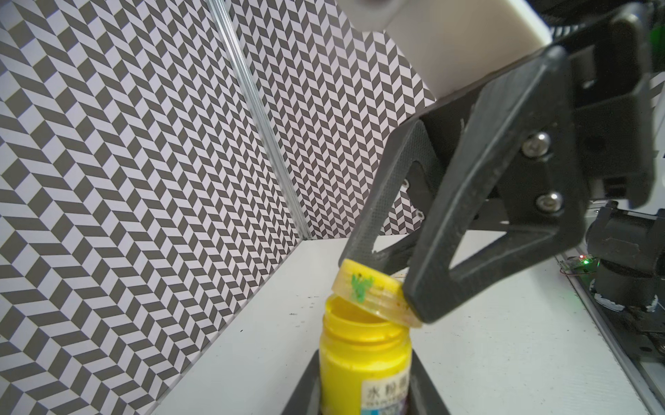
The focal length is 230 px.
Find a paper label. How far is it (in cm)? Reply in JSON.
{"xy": [384, 392], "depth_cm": 7.0}
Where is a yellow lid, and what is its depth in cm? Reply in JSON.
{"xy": [363, 286], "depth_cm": 7.4}
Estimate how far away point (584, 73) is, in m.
0.078
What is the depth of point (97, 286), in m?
0.372
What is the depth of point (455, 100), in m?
0.102
